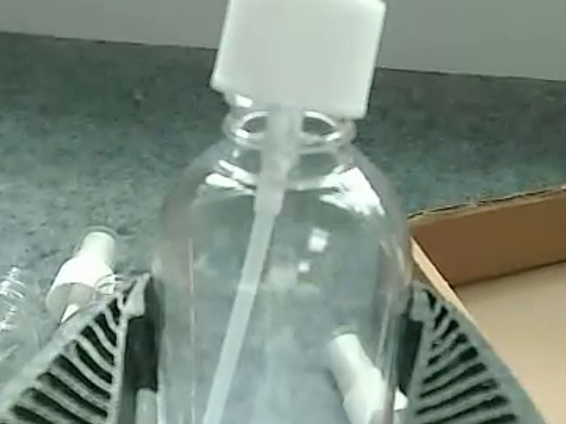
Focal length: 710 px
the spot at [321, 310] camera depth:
10 cm
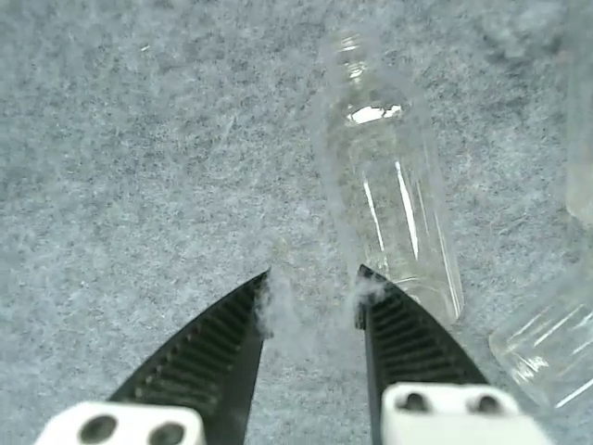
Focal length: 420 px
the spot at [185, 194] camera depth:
18 cm
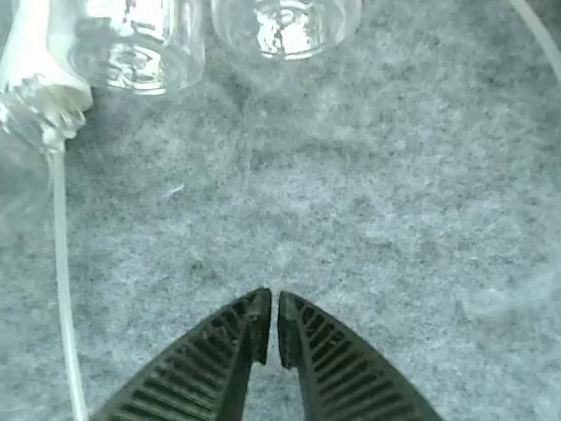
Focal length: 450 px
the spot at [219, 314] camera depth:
11 cm
